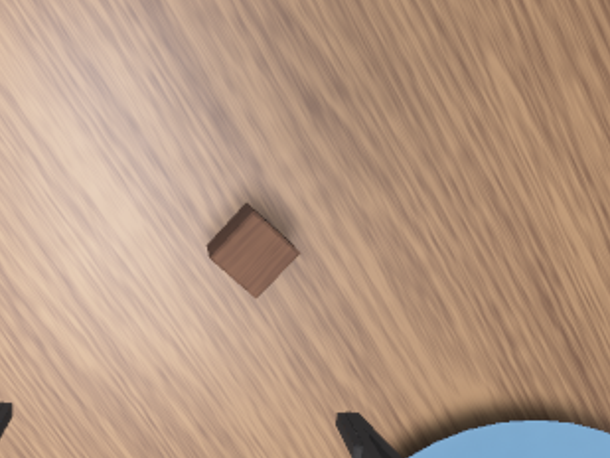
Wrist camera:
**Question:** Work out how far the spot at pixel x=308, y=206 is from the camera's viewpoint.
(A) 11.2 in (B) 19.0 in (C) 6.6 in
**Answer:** A

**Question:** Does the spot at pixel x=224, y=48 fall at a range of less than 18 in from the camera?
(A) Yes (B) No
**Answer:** A

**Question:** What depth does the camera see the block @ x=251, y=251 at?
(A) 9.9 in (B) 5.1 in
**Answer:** A

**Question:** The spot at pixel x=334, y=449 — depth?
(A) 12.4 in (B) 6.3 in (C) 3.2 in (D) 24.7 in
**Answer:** A

